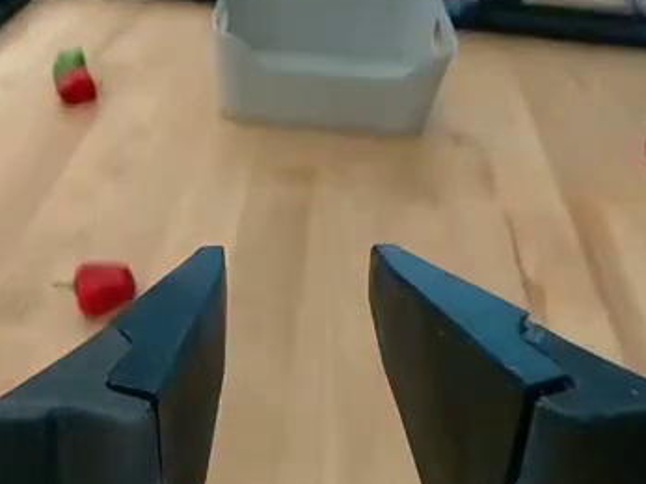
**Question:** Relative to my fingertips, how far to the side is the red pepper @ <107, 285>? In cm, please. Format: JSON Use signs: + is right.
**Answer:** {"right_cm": -8.8}

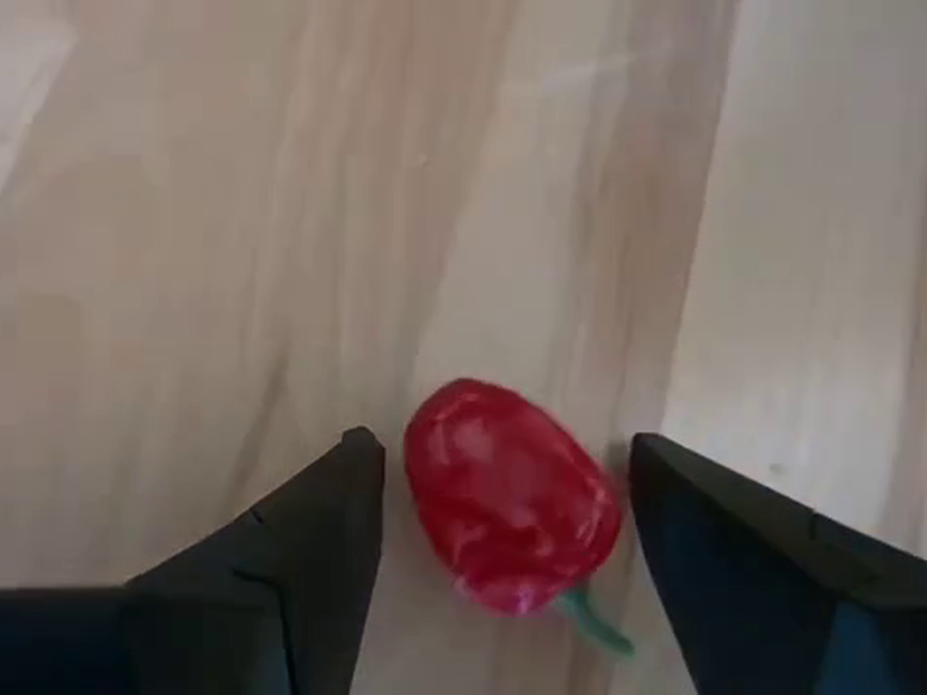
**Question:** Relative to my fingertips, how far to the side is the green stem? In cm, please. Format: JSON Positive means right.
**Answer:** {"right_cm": 1.0}

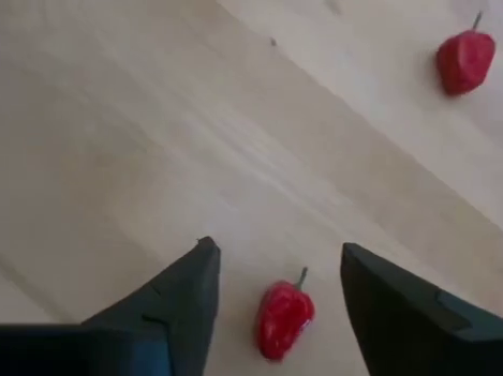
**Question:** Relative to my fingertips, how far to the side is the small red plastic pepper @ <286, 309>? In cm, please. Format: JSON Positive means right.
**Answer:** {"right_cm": 0.6}

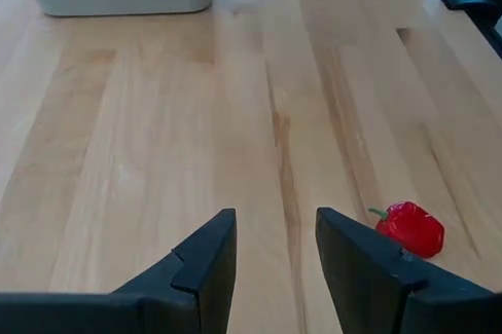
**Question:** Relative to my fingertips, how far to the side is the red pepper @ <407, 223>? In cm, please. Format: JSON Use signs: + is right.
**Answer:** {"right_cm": 8.5}

